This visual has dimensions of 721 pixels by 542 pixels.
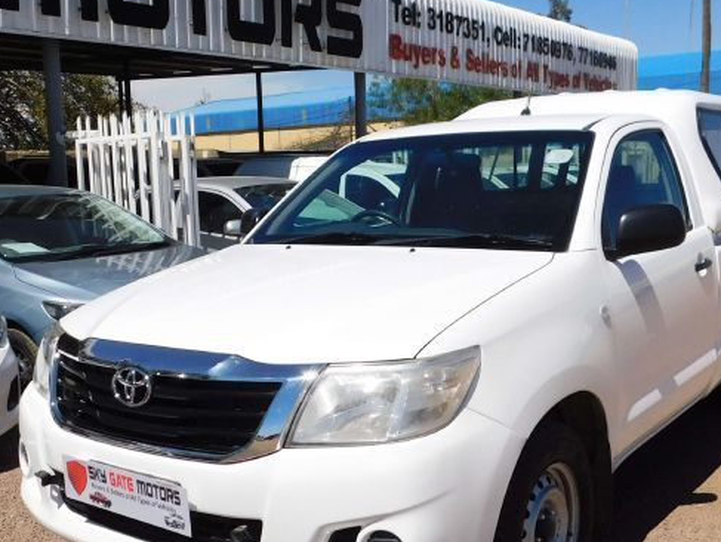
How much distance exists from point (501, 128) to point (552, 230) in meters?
0.82

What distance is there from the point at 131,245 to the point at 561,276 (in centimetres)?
443

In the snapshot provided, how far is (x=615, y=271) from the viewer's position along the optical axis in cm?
346

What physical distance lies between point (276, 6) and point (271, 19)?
0.26 metres

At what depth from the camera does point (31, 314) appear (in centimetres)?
581

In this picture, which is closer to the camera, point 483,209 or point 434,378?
point 434,378

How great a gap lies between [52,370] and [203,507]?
3.07ft

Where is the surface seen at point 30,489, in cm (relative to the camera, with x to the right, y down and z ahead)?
(-117, 78, 328)

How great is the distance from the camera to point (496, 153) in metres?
4.05

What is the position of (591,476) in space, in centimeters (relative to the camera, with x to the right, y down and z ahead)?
(83, 74, 324)

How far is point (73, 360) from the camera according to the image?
3.11m

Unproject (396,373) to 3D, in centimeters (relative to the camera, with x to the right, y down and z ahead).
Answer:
(10, 29, 257)

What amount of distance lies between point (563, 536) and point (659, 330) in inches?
40.5

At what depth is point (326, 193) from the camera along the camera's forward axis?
4448 millimetres

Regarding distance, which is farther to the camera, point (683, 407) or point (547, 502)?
point (683, 407)

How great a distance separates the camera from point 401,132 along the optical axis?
4.52 m

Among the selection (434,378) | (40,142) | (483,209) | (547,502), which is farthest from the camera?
(40,142)

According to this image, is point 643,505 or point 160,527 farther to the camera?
point 643,505

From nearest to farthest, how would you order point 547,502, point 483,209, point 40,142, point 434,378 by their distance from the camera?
point 434,378 → point 547,502 → point 483,209 → point 40,142

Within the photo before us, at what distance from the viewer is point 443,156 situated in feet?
13.6

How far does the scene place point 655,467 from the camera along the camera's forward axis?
15.6 ft

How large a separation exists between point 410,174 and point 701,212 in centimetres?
145

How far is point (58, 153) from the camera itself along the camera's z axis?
1184 cm
